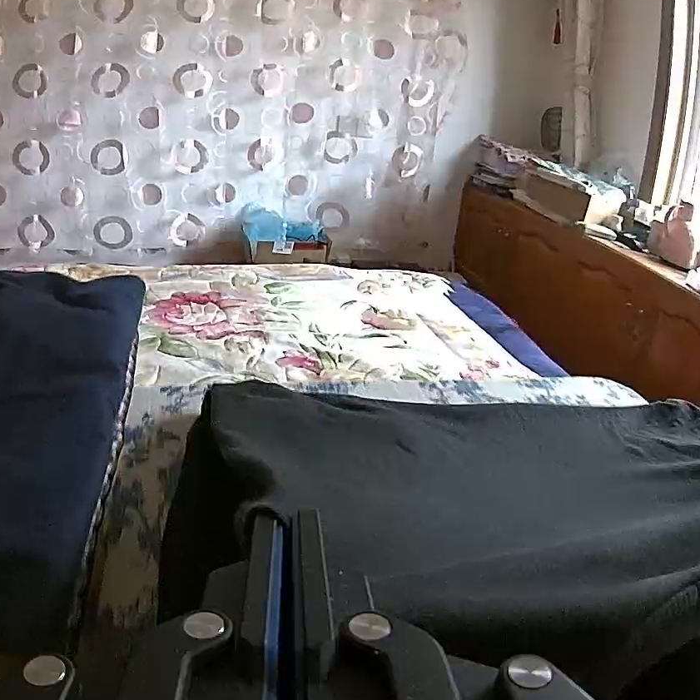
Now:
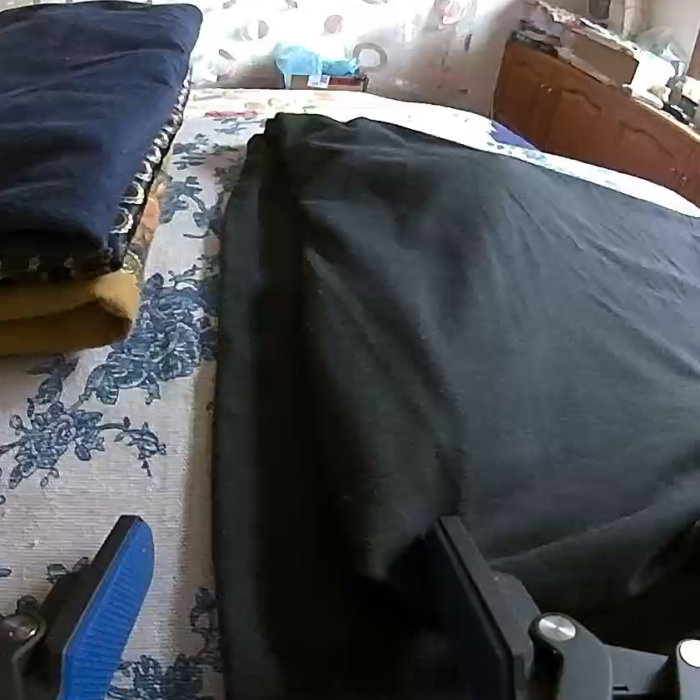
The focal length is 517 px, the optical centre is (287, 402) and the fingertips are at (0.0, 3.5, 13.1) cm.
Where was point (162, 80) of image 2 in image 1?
[98, 432]
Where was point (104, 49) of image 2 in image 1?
[47, 374]
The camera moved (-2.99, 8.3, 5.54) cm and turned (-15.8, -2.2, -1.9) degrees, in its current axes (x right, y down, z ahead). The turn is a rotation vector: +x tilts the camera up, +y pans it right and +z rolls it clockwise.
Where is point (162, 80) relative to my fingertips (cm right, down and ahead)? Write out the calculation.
Match in image 1: (98, 432)
Lens distortion: too large to triangulate
Depth by eye ≈ 18.5 cm
Right of the camera ≈ -5.3 cm
Down from the camera ≈ -13.8 cm
From the fingertips = (right, down, depth) − fingertips = (-5.3, -13.8, 18.5) − (0.0, 3.5, 13.1) = (-5.3, -17.3, 5.4) cm
Between the fingers? no
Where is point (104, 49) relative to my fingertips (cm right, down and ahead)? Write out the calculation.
Match in image 1: (47, 374)
Lens distortion: too large to triangulate
Depth by eye ≈ 19.8 cm
Right of the camera ≈ -9.0 cm
Down from the camera ≈ -17.4 cm
From the fingertips = (right, down, depth) − fingertips = (-9.0, -17.4, 19.8) − (0.0, 3.5, 13.1) = (-9.0, -20.9, 6.7) cm
Between the fingers? no
